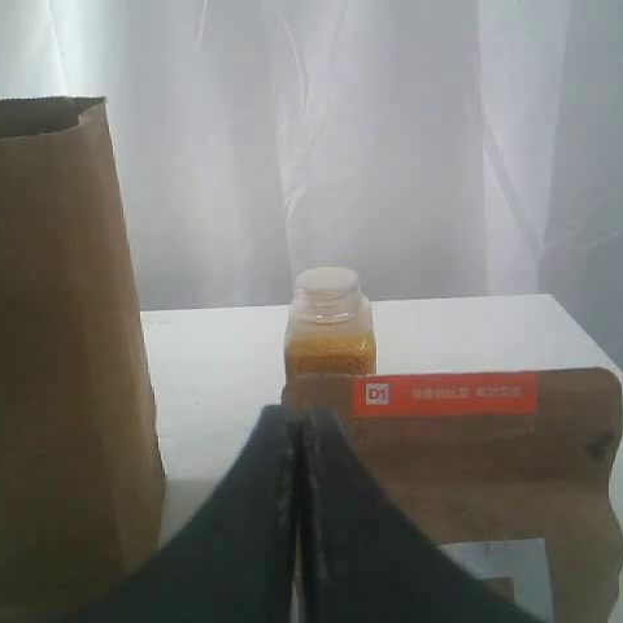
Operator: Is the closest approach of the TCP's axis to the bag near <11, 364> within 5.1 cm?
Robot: No
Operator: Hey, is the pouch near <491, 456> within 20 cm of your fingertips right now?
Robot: Yes
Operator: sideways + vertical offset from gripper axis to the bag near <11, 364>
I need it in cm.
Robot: left by 10.6, down by 4.2
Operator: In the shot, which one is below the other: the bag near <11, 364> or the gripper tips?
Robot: The gripper tips
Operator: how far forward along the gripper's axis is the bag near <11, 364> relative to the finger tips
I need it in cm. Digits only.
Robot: 11.8
